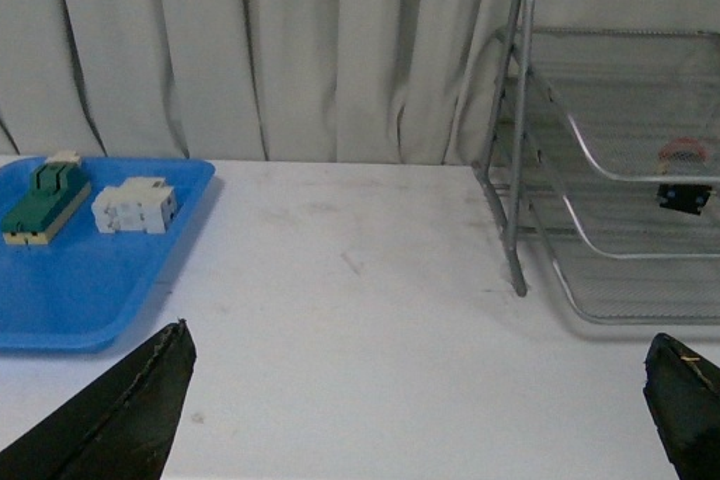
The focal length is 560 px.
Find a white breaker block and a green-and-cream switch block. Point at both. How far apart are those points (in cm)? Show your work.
White breaker block: at (136, 207), depth ≈ 59.0 cm
Green-and-cream switch block: at (44, 200), depth ≈ 60.3 cm
Offset across the image ≈ 10.7 cm
Depth offset = 60.3 - 59.0 = 1.3 cm
Straight-line distance = sqrt(offset across the image^2 + depth offset^2) = sqrt(10.7^2 + 1.3^2) = 10.8 cm
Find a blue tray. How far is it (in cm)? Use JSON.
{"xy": [52, 271], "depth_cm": 54.3}
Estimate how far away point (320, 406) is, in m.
0.408
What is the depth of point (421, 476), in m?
0.360
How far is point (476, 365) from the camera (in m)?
0.446
